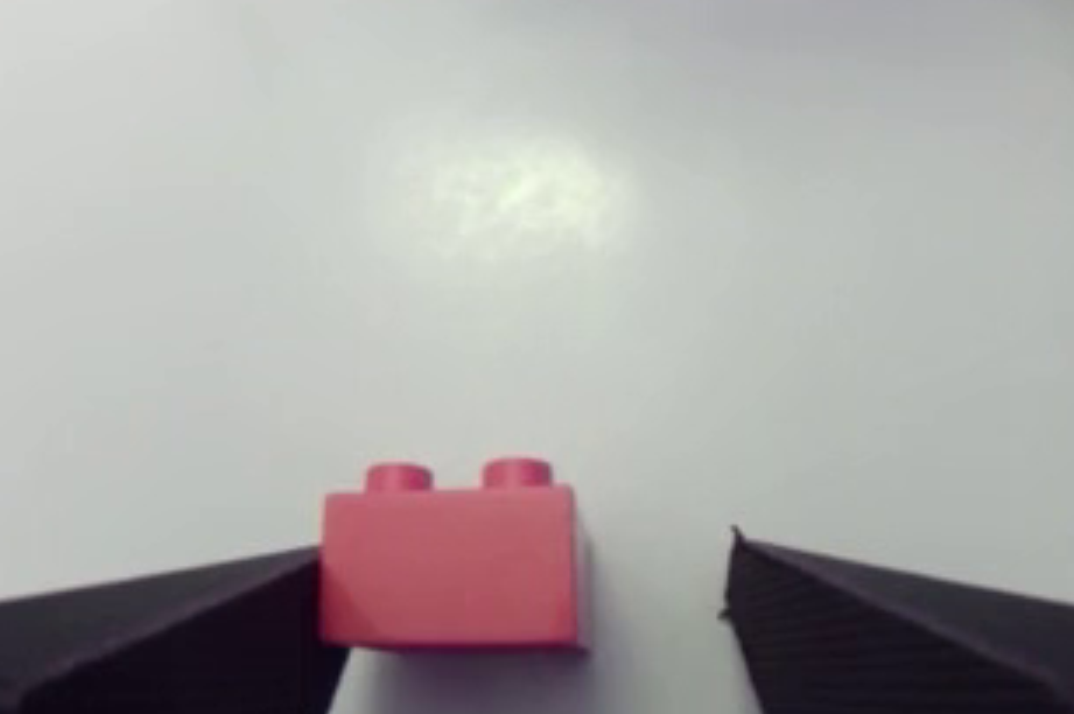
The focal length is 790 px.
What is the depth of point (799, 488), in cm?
12.1
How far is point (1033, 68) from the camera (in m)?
0.149
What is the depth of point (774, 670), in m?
0.089
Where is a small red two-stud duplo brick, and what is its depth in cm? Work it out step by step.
Pixel: (456, 558)
Opposite edges: (453, 488), (453, 649)
Apparent size = 649 - 488 = 161 px
Actual size ≈ 2.0 cm
Depth = focal length × actual size / apparent size = 790 × 2.0 / 161 = 9.8 cm
